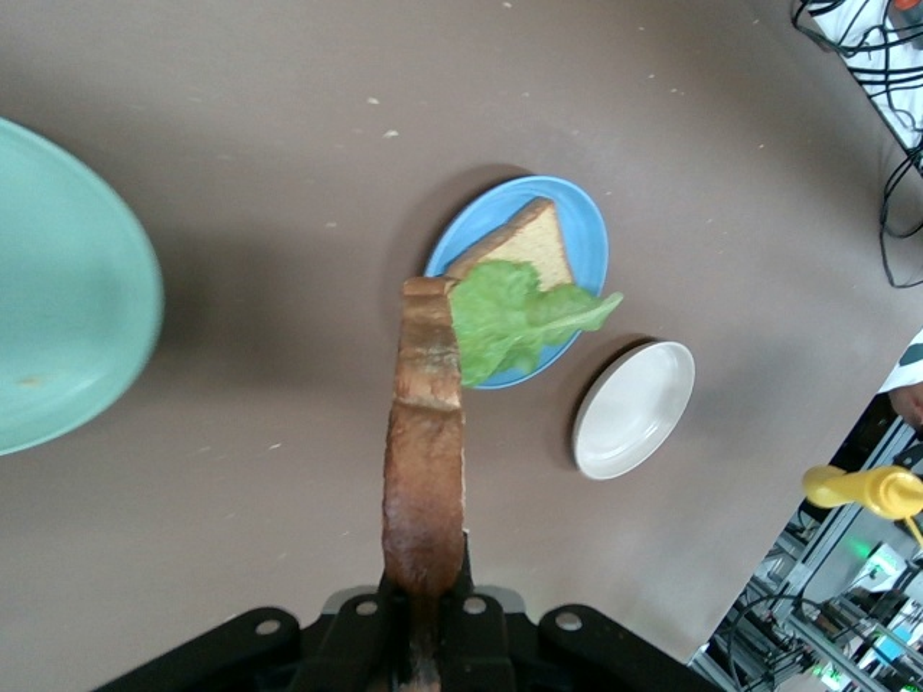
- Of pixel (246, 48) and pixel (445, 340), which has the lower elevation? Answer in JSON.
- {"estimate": "pixel (246, 48)"}
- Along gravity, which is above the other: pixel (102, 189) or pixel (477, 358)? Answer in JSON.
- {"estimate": "pixel (477, 358)"}
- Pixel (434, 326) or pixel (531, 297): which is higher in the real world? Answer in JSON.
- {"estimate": "pixel (434, 326)"}
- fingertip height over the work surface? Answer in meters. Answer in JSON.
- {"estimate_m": 0.283}
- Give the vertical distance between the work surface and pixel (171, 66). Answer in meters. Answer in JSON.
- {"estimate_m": 0.000}
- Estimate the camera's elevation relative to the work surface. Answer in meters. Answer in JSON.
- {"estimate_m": 0.377}
